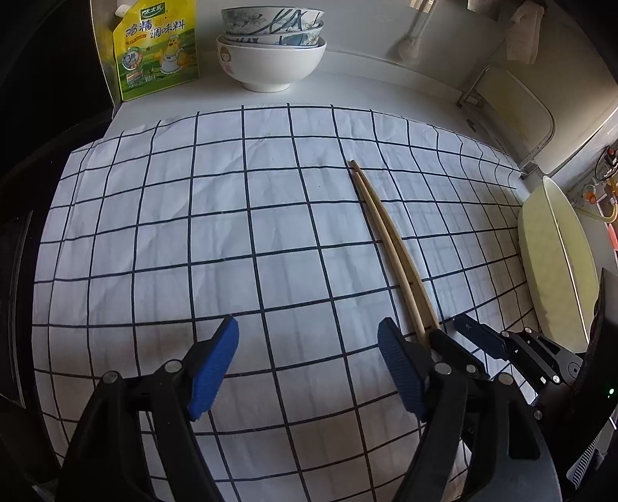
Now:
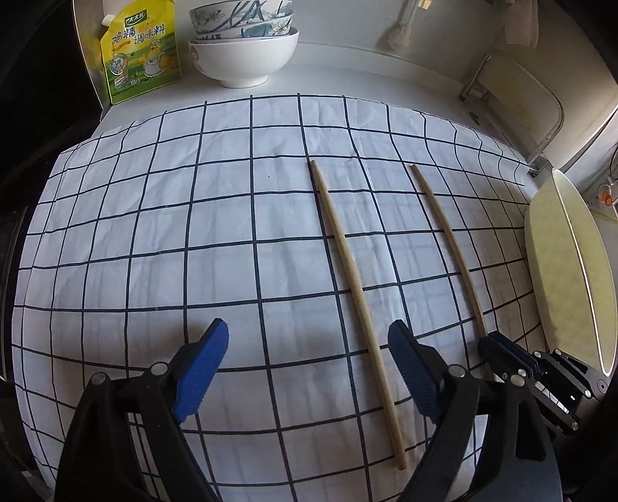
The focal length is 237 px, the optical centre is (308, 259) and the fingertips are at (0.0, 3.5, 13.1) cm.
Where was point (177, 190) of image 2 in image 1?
[230, 197]
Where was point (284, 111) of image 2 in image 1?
[321, 122]
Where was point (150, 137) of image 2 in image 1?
[184, 138]
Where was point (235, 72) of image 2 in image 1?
[266, 77]
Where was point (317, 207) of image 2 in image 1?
[364, 216]
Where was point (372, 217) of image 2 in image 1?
[406, 224]
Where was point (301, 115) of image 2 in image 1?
[336, 127]
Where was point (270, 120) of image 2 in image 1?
[309, 130]
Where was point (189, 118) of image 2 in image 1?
[227, 122]
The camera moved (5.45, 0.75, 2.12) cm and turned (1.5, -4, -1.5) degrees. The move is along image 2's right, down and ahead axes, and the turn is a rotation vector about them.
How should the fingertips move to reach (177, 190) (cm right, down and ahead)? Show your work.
Match in image 1: (230, 197)
Lens distortion: too large to triangulate
Estimated depth ≈ 15.9 cm
Right of the camera ≈ -10.2 cm
Down from the camera ≈ -5.3 cm
From the fingertips = (right, down, depth) - fingertips = (-10.2, -5.3, 15.9) - (0.0, 3.5, 13.1) = (-10.2, -8.8, 2.8) cm
Would the fingertips close on that exact spot? no
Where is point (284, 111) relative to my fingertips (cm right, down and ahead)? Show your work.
Match in image 1: (321, 122)
Lens distortion: too large to triangulate
Estimated depth ≈ 19.4 cm
Right of the camera ≈ -2.2 cm
Down from the camera ≈ -14.2 cm
From the fingertips = (right, down, depth) - fingertips = (-2.2, -14.2, 19.4) - (0.0, 3.5, 13.1) = (-2.2, -17.7, 6.3) cm
Would the fingertips close on that exact spot? no
